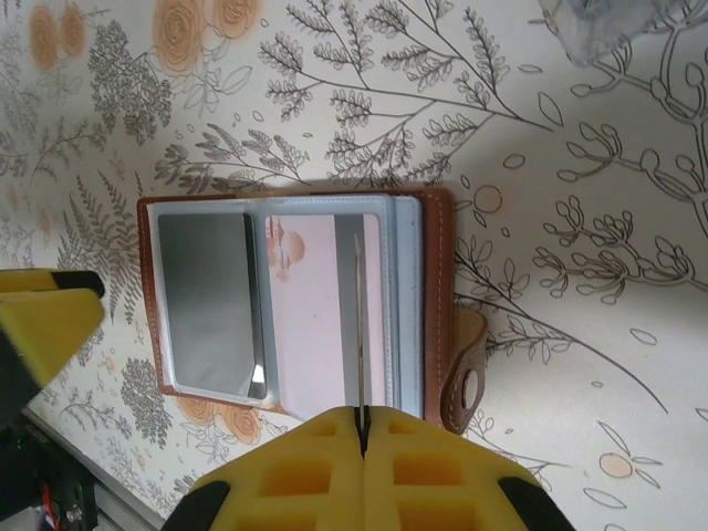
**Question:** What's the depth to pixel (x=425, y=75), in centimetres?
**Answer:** 14.2

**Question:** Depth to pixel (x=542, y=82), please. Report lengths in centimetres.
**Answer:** 12.3

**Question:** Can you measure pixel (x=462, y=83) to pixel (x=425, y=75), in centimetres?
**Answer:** 1.4

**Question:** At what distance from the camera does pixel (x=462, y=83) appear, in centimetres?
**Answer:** 13.6

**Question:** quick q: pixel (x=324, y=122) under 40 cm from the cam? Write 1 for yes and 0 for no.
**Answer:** 1

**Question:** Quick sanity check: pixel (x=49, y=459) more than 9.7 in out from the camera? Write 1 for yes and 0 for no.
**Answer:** 1

